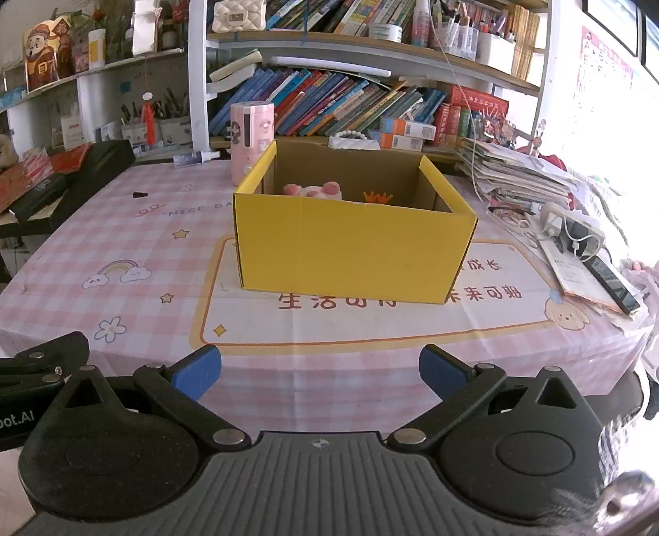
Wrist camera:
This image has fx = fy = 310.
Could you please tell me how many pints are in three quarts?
There are six pints in three quarts.
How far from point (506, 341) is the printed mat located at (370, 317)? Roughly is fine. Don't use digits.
seven inches
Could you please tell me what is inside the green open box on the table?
The open box is yellow; a pink toy is visible inside.
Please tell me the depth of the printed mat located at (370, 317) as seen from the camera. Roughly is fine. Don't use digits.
thirteen inches
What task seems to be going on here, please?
Possibly handling toys in an open box.
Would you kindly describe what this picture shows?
A black gripper faces a table with a pink checkered cloth, an open yellow box holding small items, a stack of papers to the right, and shelves full of books behind.
